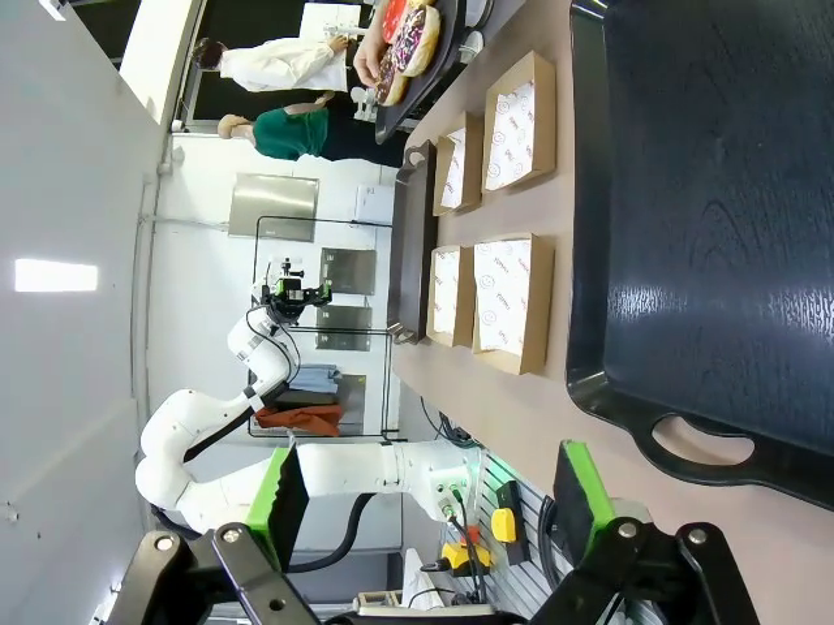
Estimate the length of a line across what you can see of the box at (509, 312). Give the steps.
Physical size ≈ 14.8 cm
Edges: (506, 372), (515, 234)
Apparent size = √((515 − 506)² + (372 − 234)²) = 138 px
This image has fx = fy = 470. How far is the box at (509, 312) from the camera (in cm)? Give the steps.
Distance = focal length × physical size ÷ apparent size = 470 × 14.8 ÷ 138 = 50.4 cm
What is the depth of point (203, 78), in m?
3.797
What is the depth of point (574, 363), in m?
0.373
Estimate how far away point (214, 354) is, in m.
3.933
